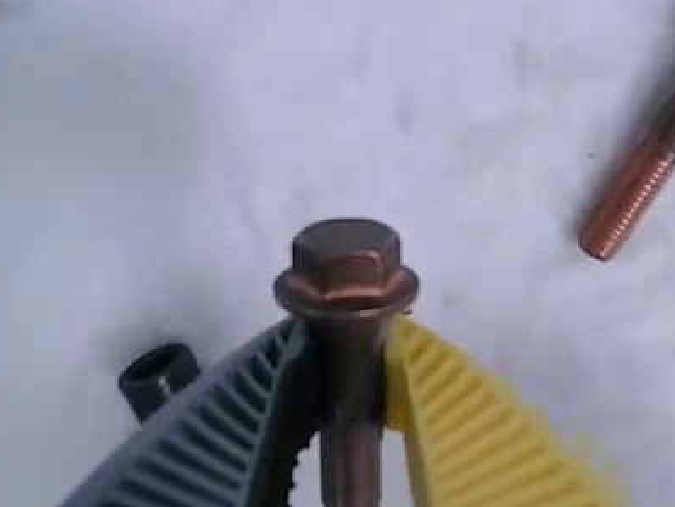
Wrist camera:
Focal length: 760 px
Input: Work out how far pixel (x=504, y=63) is from the stiff bolt at pixel (x=348, y=317). Report lengths in millimetres.
Output: 80 millimeters
Input: Is the separation between the stiff bolt at pixel (x=348, y=317) and the camera under 66 millimeters? (Y/N)
Output: N
Input: Find the depth of pixel (x=504, y=63). Report lengths in millimetres.
Output: 164 millimeters
Input: Is it pixel (x=284, y=167) or pixel (x=440, y=472) that's closer to the camera?
Output: pixel (x=440, y=472)
Input: how far pixel (x=584, y=406) from pixel (x=284, y=167)
Report lengths in millimetres.
Output: 98 millimeters
